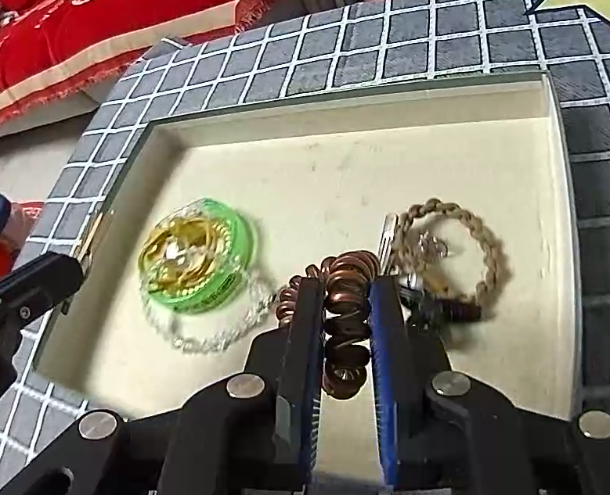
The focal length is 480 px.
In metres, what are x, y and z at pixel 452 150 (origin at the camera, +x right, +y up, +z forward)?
(0.085, 0.055, 0.266)

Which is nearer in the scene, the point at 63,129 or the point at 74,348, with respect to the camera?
the point at 74,348

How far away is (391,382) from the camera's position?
0.080 m

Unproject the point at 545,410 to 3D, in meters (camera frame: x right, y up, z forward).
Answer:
(0.098, -0.073, 0.177)

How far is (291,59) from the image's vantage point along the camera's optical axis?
0.384 metres

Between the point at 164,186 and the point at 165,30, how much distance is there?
0.849m

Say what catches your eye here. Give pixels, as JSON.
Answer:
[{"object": "copper-brown coiled hair tie", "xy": [344, 319]}, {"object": "clear bead strand", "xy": [215, 331]}]

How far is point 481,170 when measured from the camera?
0.826 feet

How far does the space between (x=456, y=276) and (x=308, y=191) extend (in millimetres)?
109

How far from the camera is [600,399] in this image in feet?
0.556

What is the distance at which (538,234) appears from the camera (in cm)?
21.9

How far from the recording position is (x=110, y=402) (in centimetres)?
27.0

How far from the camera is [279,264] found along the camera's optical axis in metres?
0.273

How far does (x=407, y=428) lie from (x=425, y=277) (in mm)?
154

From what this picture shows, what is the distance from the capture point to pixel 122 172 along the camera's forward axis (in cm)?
33.7

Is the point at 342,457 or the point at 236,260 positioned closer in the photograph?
the point at 342,457

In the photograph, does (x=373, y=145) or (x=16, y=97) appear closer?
(x=373, y=145)

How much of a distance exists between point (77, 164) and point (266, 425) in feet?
1.399
